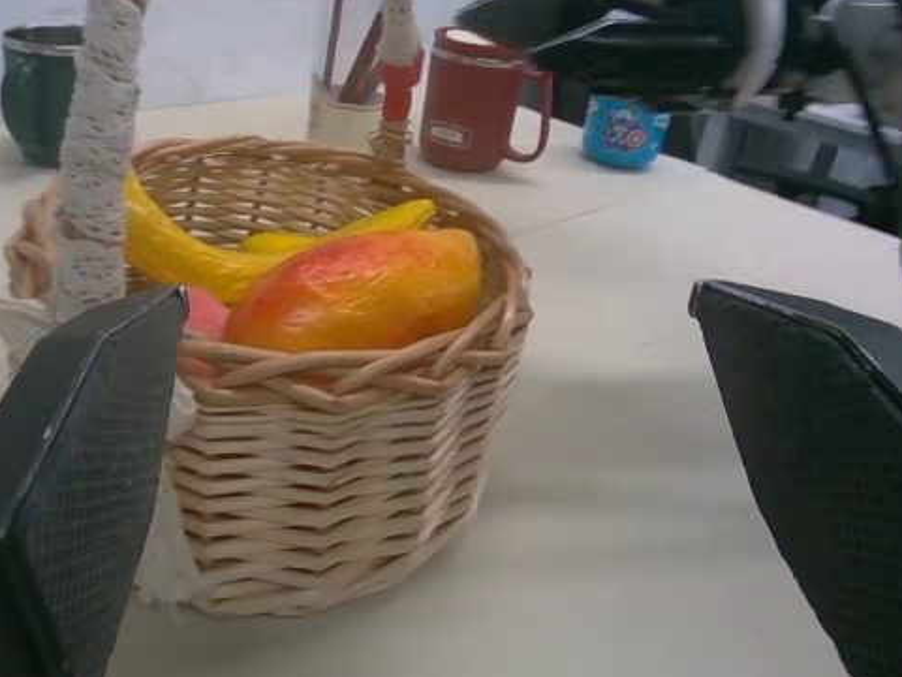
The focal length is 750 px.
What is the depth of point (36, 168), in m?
0.568
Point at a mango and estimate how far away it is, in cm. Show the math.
Position in the image: (376, 290)
Edges: (247, 295), (480, 286)
Apparent size = √((480 - 247)² + (295 - 286)²) = 233 px
Actual size ≈ 8.5 cm
Depth = focal length · actual size / apparent size = 750 · 8.5 / 233 = 27.4 cm
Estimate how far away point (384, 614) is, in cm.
24.0
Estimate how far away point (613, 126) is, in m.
0.741
